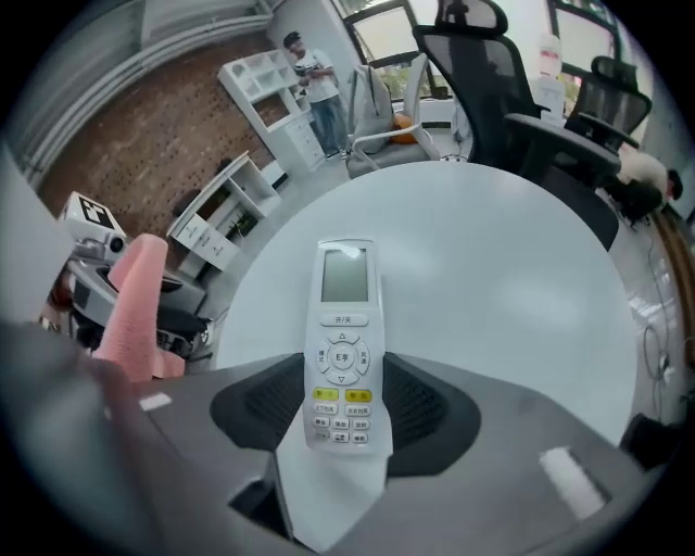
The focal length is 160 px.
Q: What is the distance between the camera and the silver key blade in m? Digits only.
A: Not in view
